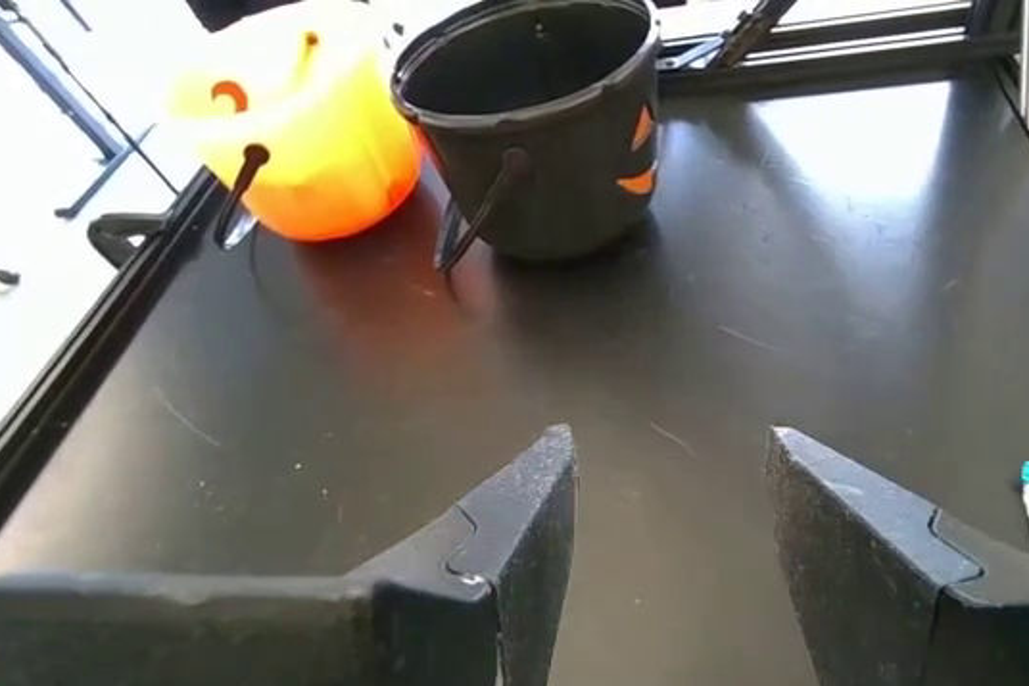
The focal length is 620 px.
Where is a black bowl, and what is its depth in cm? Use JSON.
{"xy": [532, 118], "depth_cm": 33.5}
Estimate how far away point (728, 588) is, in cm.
29.8
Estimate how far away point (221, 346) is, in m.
0.473
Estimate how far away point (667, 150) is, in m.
0.520
